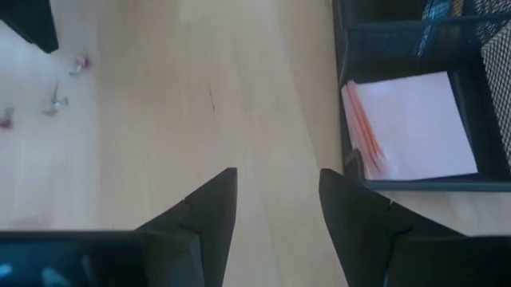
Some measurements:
Input: remaining end effector advance to the tray @ (x=465, y=105)?
(1) 51mm
(2) 95mm
Output: 2
Input: Find the gripper displacement, left-right and up-down in the camera view, that aligns it with the tray @ (x=465, y=105).
(1) 148mm left, 15mm up
(2) 148mm right, 15mm up
Output: 2
